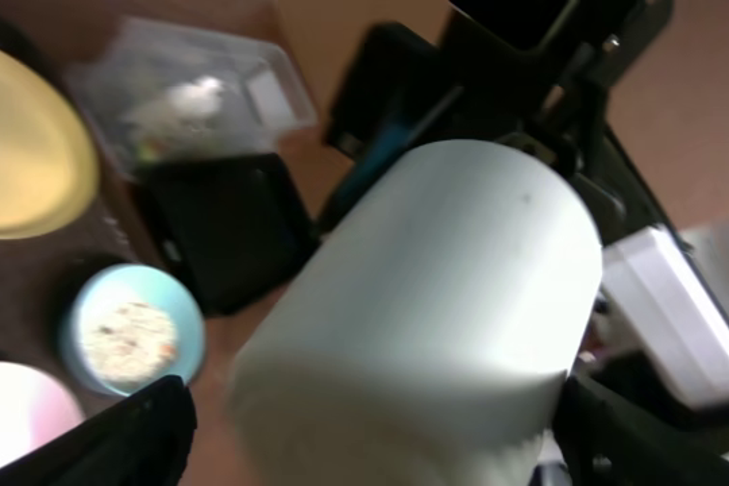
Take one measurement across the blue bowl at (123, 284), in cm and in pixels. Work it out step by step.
Real size ≈ 13.0 cm
Opposite edges: (61, 330), (203, 330)
Size in the image = 203 - 61 = 142 px
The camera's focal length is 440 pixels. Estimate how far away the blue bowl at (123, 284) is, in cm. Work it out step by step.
Distance = focal length · real size / size in the image = 440 · 13.0 / 142 = 40.3 cm
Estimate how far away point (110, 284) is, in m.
0.409
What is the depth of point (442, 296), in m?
0.082
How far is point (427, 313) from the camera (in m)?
0.080
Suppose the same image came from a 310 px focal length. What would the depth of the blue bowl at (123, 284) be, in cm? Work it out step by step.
Distance = focal length · real size / size in the image = 310 · 13.0 / 142 = 28.4 cm
